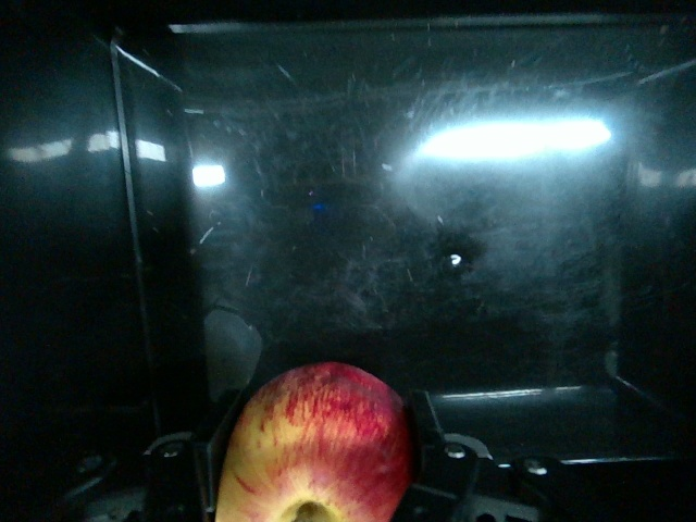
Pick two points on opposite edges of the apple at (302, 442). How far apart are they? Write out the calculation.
Physical span: about 5.9 cm
Edges: (230, 442), (410, 442)
Span in pixels = 410 - 230 = 180 px
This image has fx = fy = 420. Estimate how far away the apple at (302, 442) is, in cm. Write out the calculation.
Depth = focal length * physical span / span in pixels = 420 * 5.9 / 180 = 13.8 cm
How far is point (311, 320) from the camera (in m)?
0.201
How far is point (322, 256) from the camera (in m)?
0.196
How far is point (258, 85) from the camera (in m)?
0.182
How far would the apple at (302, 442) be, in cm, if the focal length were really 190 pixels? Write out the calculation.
Depth = focal length * physical span / span in pixels = 190 * 5.9 / 180 = 6.2 cm
